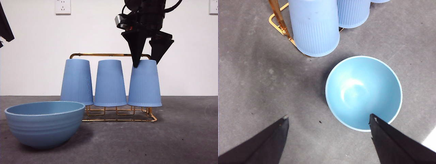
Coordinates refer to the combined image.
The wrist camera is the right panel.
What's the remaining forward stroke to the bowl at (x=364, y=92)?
0.169 m or so.
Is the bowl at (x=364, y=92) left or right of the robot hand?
Going by the photo, right.
